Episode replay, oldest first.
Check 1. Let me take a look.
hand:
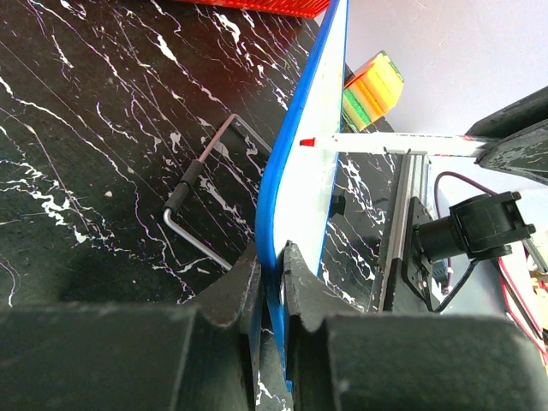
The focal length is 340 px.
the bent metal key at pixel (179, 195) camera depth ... 0.271 meters
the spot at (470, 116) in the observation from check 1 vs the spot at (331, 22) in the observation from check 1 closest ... the spot at (331, 22) in the observation from check 1
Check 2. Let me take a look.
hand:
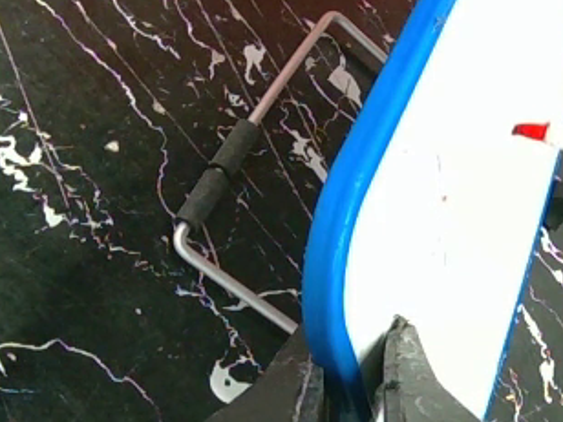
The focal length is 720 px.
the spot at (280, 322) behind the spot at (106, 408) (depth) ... 0.040 meters
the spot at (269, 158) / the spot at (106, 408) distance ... 0.123 meters
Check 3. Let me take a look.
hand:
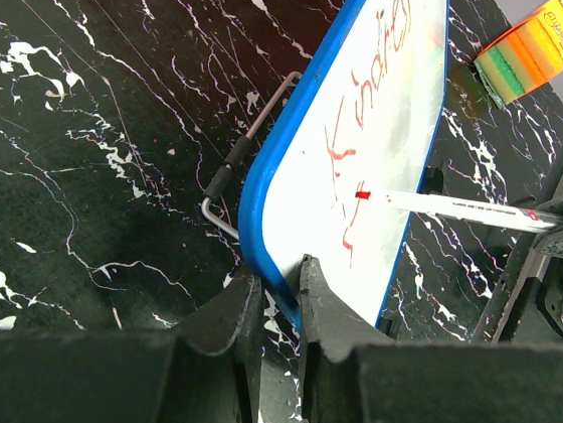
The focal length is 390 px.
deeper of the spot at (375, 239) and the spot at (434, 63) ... the spot at (434, 63)
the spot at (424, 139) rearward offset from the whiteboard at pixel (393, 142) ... 0.100 meters
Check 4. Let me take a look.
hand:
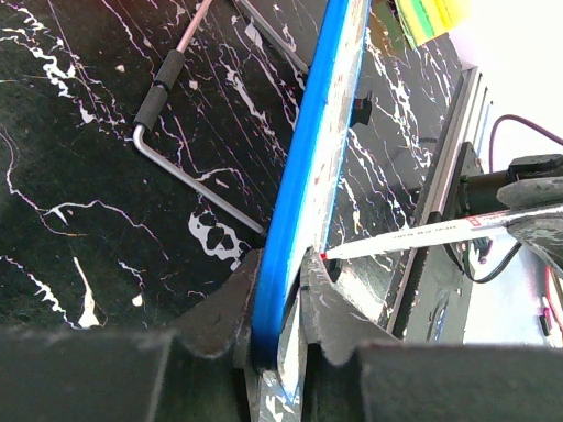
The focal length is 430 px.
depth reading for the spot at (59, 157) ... 0.203 meters
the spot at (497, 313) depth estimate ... 0.625 meters
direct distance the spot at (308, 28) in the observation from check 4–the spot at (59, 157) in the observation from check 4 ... 0.255 meters
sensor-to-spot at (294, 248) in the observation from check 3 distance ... 0.132 meters
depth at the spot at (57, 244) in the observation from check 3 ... 0.216 meters
